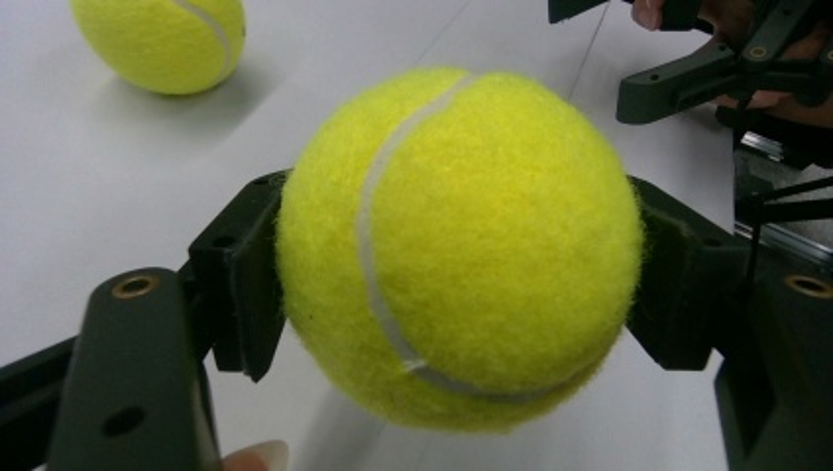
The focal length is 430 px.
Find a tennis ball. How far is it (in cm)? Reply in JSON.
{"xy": [458, 226], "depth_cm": 6.5}
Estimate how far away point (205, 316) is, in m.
0.077
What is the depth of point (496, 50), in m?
0.284
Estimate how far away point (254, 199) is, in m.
0.092
